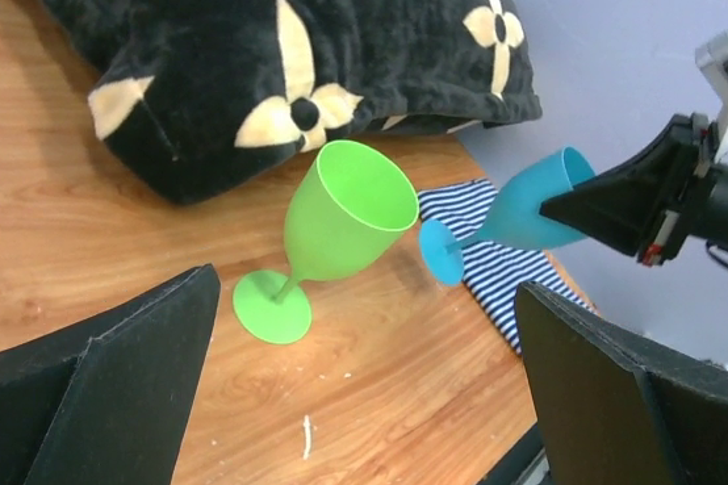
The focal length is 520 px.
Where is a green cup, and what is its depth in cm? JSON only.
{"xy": [348, 179], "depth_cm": 39.4}
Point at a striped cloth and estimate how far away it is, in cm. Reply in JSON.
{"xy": [497, 270], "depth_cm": 67.4}
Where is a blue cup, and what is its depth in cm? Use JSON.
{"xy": [514, 224], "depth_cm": 45.4}
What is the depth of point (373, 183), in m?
0.39
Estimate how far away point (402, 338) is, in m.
0.52
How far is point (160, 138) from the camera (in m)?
0.40
